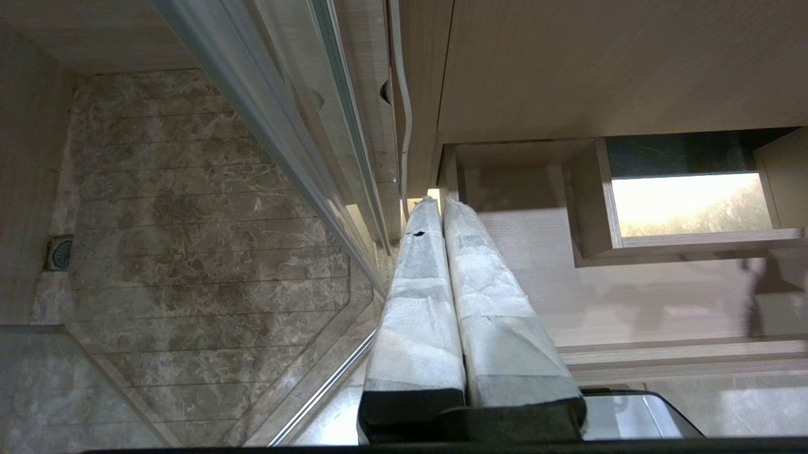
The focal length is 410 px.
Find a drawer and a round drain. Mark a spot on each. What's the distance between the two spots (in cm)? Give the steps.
Drawer: at (536, 278), depth ≈ 76.2 cm
Round drain: at (61, 253), depth ≈ 98.4 cm
Gap in the image plane ≈ 106.7 cm
Depth gap = 98.4 - 76.2 = 22.2 cm
Straight-line distance = √(gap in the image plane² + depth gap²) = √(106.7² + 22.2²) = 109.0 cm
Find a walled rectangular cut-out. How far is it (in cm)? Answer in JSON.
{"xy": [687, 207], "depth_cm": 81.1}
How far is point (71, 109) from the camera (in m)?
1.081
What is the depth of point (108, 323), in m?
0.939
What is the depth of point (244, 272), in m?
0.974
